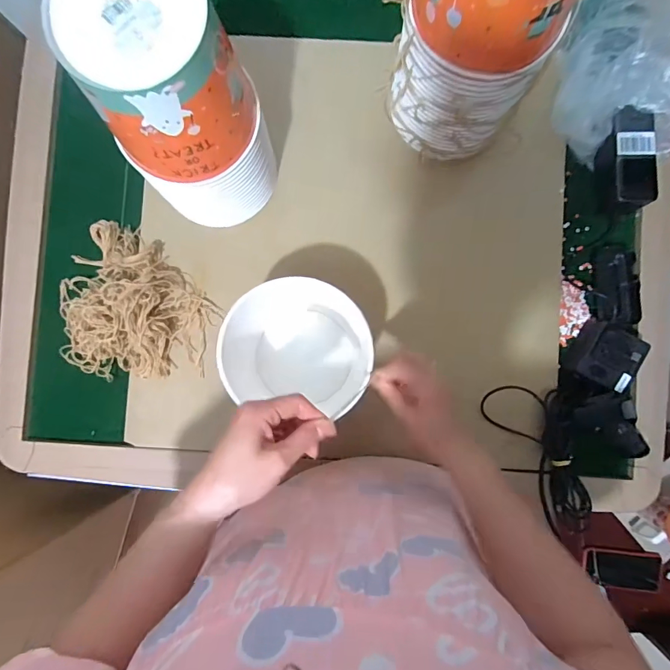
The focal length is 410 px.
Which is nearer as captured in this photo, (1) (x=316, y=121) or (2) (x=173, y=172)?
(2) (x=173, y=172)

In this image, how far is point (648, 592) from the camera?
85.8cm

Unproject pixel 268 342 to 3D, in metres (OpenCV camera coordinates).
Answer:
(-0.092, 0.012, 0.567)

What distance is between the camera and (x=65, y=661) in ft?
0.90

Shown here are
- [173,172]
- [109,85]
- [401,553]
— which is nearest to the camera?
[401,553]

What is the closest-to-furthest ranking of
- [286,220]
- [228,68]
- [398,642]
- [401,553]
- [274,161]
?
[398,642]
[401,553]
[228,68]
[274,161]
[286,220]

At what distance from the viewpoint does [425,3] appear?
16.10 inches

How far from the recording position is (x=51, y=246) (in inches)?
23.54

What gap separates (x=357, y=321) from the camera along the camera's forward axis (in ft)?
1.48

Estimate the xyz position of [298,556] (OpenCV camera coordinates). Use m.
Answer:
(-0.028, 0.171, 0.308)

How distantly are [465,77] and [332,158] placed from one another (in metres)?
0.25

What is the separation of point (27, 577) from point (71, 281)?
394 mm

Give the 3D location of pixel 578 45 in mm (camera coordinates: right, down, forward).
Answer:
(333, -393, 575)

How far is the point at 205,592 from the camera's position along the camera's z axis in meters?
0.27

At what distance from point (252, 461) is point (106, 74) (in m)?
0.33

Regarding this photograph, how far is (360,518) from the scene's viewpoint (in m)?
0.36

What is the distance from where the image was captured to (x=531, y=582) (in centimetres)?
35.8

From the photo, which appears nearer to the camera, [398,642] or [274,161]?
[398,642]

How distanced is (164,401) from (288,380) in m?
0.18

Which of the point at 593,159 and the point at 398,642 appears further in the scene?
the point at 593,159

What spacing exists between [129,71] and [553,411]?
0.60m

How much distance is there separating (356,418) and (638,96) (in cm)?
57.4

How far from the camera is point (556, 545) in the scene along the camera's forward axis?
14.27 inches
